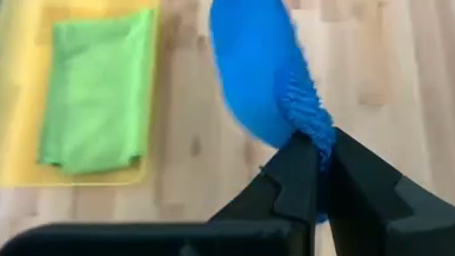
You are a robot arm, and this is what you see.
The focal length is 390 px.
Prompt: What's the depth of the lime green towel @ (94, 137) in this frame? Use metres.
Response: It's about 0.459 metres away.

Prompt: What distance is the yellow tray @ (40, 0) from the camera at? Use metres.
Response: Depth: 0.525 metres.

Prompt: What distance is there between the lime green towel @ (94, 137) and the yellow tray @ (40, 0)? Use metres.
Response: That's roughly 0.218 metres.

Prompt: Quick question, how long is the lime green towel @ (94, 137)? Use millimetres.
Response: 198 millimetres.

